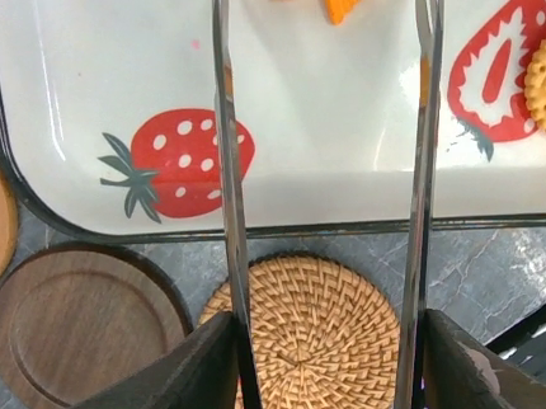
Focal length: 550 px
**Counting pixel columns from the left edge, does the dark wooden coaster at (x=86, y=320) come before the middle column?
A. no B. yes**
B.

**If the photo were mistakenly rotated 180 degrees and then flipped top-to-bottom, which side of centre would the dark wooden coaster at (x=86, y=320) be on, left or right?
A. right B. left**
A.

